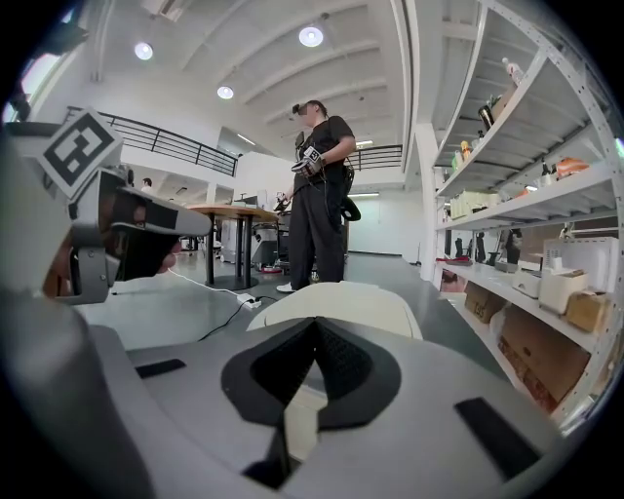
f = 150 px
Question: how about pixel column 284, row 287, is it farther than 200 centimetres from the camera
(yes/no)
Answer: no

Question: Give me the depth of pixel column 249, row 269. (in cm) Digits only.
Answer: 139

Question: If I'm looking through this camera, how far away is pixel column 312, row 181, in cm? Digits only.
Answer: 107

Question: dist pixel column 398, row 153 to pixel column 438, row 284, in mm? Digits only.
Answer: 4221

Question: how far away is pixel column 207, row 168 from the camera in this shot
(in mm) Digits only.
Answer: 4036

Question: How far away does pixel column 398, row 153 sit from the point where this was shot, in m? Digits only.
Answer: 3.80

